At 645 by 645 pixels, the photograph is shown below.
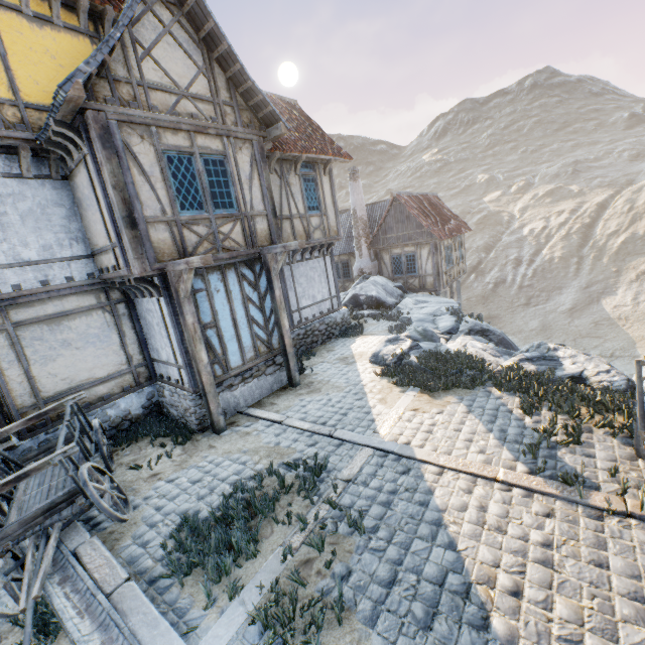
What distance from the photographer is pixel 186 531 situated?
16.1 feet

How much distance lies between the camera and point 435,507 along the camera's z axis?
470 cm

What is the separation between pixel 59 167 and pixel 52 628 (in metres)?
9.27

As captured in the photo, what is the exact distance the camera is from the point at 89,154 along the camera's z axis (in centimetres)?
621

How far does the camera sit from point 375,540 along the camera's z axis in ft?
14.3

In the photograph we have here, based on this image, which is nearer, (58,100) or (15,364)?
(58,100)

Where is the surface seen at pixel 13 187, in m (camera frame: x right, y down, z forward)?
(-6.50, -2.83, 6.78)

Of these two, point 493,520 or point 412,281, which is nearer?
point 493,520

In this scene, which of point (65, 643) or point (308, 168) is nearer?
point (65, 643)

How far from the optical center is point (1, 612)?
439 cm

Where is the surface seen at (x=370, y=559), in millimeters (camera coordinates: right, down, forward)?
(609, 3021, 4105)

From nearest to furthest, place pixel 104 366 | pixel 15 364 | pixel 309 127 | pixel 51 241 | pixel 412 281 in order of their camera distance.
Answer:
pixel 15 364 → pixel 51 241 → pixel 104 366 → pixel 309 127 → pixel 412 281

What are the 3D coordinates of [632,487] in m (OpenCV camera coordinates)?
(4.29, 2.28, 4.47)

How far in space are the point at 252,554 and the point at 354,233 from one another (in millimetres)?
19055

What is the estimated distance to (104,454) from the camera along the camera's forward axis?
6430 millimetres

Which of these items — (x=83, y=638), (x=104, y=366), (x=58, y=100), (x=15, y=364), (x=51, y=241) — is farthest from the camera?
(x=104, y=366)

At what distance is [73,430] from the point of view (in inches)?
224

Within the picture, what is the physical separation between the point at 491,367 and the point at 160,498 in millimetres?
8085

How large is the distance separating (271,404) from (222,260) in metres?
4.00

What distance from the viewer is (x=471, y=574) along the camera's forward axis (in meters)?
3.73

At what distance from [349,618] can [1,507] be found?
6287 mm

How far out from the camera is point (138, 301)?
8.49 metres

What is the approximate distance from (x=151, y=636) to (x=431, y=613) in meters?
3.05
